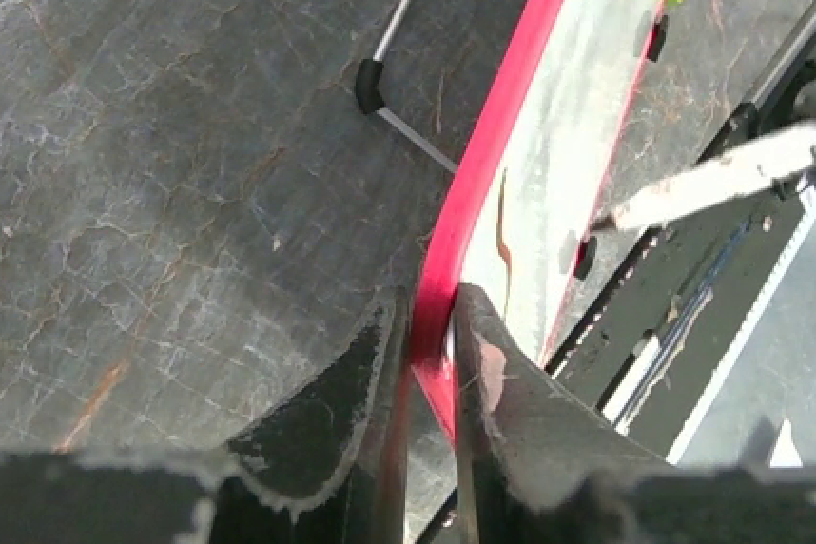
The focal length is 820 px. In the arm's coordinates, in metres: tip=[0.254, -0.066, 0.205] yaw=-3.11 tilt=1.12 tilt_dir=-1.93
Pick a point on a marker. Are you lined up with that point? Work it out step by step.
Marker: at (782, 153)
Where the gripper would land if lowered vertically: (98, 295)
Offset right in the image ~ 0.072 m
Offset up in the image ~ 0.031 m
Image right, in the arm's axes = (cos(yaw), sin(yaw)) = (cos(-3.11), sin(-3.11)) = (-1.000, -0.032)
Image up, in the arm's axes = (-sin(yaw), cos(yaw)) = (0.032, -1.000)
Move = offset right * image right + offset up * image up = 0.072 * (-1.000, -0.032) + 0.031 * (0.032, -1.000) = (-0.071, -0.033) m
Target = tip + move = (0.254, -0.066) + (-0.071, -0.033) = (0.183, -0.099) m
Distance to move = sqrt((-0.071)**2 + (-0.033)**2) = 0.078 m
Lined up (within 0.02 m)? 0.078 >= 0.02, so no
